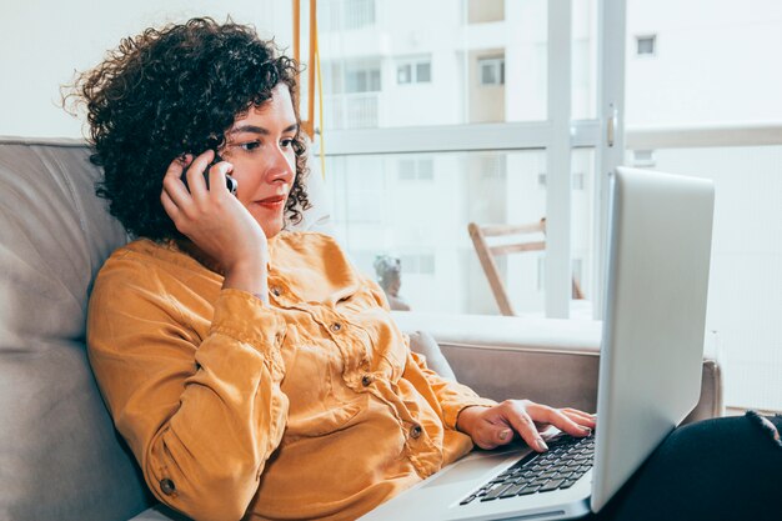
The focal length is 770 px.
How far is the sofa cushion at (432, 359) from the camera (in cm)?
146.1
